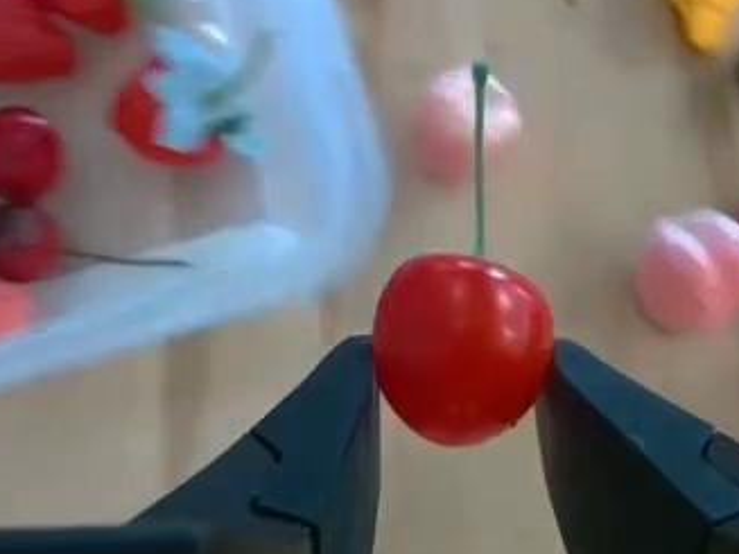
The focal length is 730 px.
Input: Tell me the distance between the camera and the point at (265, 385). A rough figure will do.
Output: 20 cm.
Input: Calculate the distance from the point at (439, 168) to the point at (477, 419). A rough figure will do.
Output: 13 cm.
Input: For this image, determine the depth of the point at (477, 419). A rough figure will do.
Output: 10 cm.
